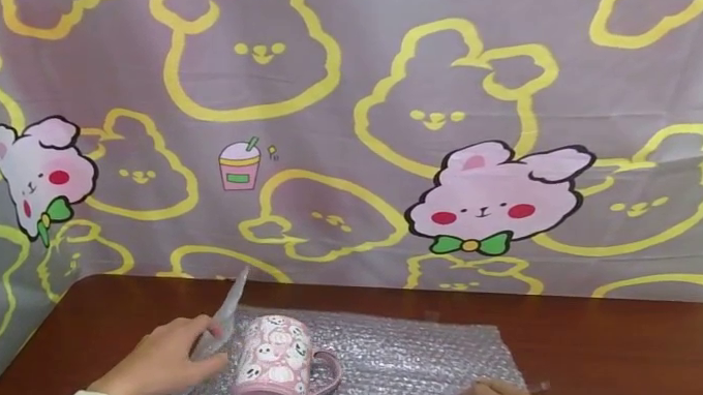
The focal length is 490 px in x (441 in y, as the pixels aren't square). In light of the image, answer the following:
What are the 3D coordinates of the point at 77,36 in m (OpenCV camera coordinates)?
(-0.314, -0.208, 0.547)

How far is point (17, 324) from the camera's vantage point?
581 mm

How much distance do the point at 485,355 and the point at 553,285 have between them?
171 millimetres

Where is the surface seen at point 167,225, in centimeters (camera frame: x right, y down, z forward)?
(-28.0, 4.4, 71.4)

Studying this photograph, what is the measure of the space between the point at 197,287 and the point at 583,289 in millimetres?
612

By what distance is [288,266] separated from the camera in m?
0.752

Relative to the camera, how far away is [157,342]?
0.450 metres

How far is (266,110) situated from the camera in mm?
588

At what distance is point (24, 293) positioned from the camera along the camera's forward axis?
1.941 feet

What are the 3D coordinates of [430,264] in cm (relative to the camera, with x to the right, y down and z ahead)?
(11.2, 10.9, 73.1)

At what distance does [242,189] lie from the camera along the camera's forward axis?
65.6cm

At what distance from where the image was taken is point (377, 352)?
638 millimetres

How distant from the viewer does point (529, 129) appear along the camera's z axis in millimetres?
588

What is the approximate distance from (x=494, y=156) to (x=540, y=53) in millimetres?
122

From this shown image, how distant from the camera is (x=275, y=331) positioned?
555 mm
